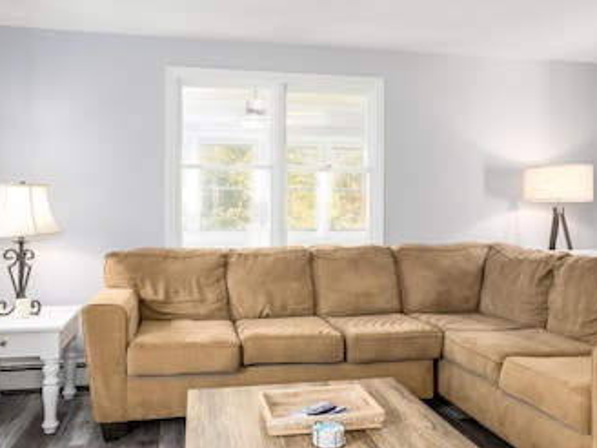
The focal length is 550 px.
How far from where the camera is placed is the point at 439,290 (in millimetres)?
3592

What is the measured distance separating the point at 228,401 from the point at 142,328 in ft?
3.60

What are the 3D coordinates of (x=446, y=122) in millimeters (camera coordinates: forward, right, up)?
(4171, 1129, 767)

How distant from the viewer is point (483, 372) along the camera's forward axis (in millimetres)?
2618

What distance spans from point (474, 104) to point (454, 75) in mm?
272

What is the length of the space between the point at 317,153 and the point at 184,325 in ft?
5.36

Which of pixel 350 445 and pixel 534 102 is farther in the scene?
pixel 534 102

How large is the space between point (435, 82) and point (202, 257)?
2.20 m

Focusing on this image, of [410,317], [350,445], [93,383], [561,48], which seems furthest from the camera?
[561,48]

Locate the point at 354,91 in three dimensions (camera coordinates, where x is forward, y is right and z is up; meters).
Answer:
(4.08, 0.41, 0.98)

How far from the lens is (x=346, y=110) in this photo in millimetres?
4102

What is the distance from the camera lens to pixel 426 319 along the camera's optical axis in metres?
3.32

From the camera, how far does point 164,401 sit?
110 inches

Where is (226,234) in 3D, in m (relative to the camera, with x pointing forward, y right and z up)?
(3.92, -0.51, -0.07)

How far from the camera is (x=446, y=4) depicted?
3.21 metres

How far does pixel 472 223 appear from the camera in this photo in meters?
4.22

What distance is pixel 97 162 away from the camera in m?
3.67

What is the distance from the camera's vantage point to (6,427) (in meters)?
2.91

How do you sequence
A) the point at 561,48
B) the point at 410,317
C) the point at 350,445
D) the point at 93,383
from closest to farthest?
the point at 350,445
the point at 93,383
the point at 410,317
the point at 561,48

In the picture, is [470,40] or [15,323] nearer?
[15,323]

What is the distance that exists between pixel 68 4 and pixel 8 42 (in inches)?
24.8

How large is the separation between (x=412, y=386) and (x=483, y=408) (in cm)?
48

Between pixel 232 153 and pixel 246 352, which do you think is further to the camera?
pixel 232 153
